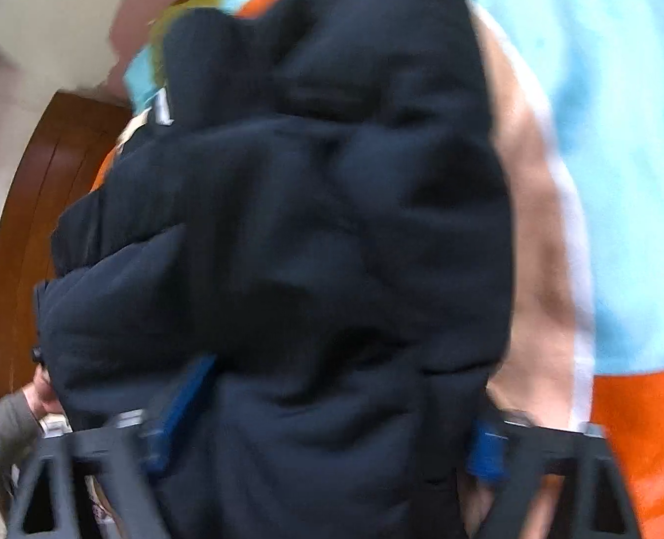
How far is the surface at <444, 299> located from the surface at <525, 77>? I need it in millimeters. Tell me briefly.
The 3D distance between the surface at <444, 299> and the surface at <525, 77> comes to 115 mm.

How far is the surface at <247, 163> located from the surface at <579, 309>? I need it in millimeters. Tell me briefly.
The 3D distance between the surface at <247, 163> and the surface at <579, 309> comes to 126 mm.

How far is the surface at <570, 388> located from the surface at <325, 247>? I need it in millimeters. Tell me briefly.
The 3D distance between the surface at <570, 388> and the surface at <325, 247> comes to 104 mm.

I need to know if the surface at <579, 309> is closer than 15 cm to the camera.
Yes.

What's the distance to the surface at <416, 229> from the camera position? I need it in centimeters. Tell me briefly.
In camera coordinates, the surface at <416, 229> has a depth of 7.9 cm.

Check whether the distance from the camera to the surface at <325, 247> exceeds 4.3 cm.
Yes.

